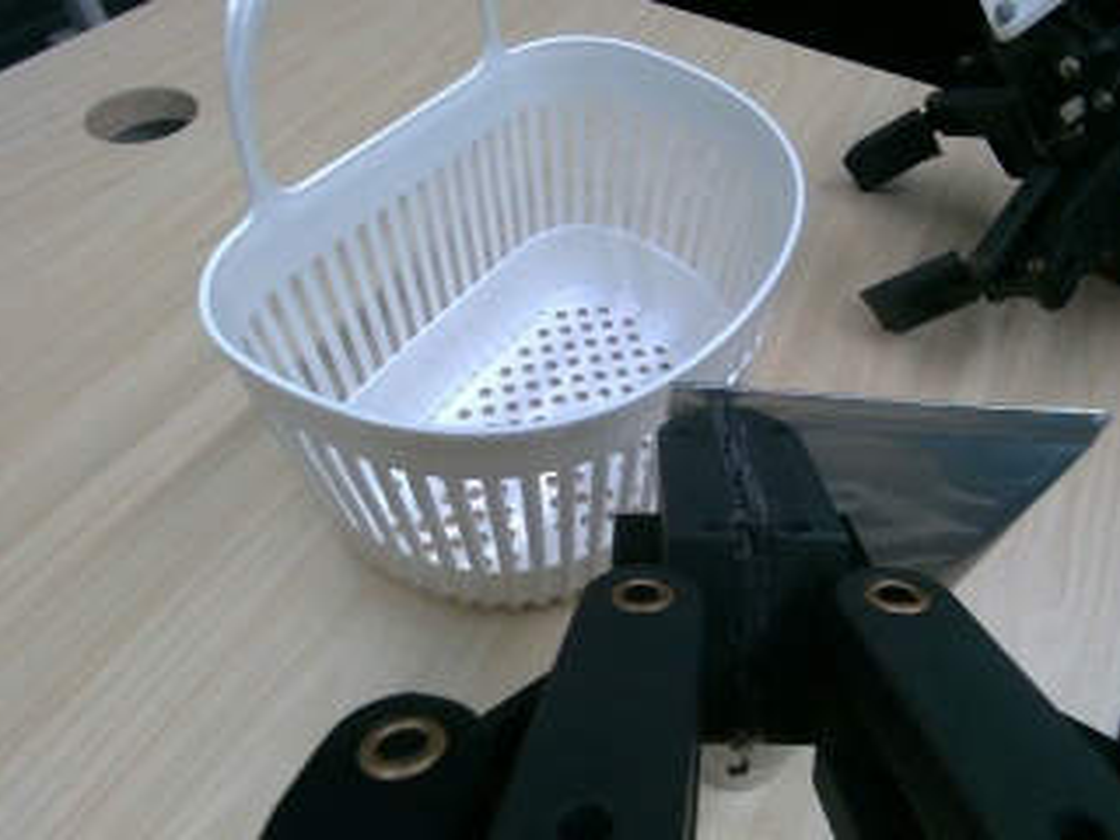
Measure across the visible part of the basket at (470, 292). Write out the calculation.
True span ≈ 12.5 cm
Edges: (205, 274), (762, 330)
Span in pixels = √((762 - 205)² + (330 - 274)²) = 560 px
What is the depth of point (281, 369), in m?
0.197
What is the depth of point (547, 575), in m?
0.211
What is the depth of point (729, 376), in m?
0.191
